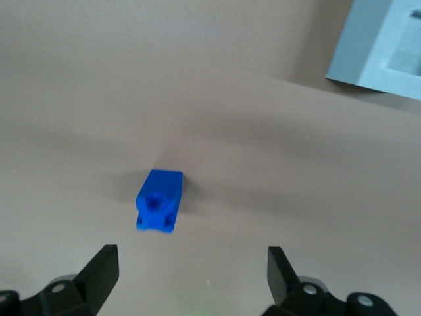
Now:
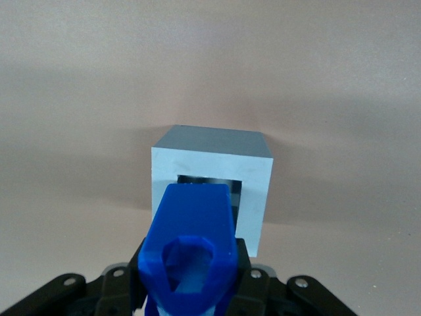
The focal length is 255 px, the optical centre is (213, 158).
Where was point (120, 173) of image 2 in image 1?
[289, 42]
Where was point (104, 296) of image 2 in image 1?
on the gripper
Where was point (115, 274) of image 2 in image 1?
on the gripper
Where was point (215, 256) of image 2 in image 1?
moved
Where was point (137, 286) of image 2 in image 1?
on the gripper
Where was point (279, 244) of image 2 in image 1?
[404, 133]
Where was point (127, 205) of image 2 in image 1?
[284, 77]
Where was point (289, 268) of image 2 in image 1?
[403, 159]
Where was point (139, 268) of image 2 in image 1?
on the gripper
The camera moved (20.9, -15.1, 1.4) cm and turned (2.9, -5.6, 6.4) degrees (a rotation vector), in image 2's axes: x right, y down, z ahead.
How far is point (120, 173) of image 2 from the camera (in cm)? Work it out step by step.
Same point in image 1: (289, 42)
Lens distortion: small
Without the rotation = (289, 42) rotated by (-2.9, 5.6, -6.4) degrees = (302, 45)
Shift in x = 302 - 120 = 182 px
Pixels from centre = 302 - 213 = 89 px
Depth = (focal length * move right - pixels from centre * move ahead) / shift = (255 * 20.9 - 89 * 1.4) / 182 = (5329.5 - 124.6) / 182 = 5204.9 / 182 = 28.6 cm
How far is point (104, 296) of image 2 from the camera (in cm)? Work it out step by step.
Same point in image 1: it moves with the camera, so can't triangulate
Depth: about 8.9 cm
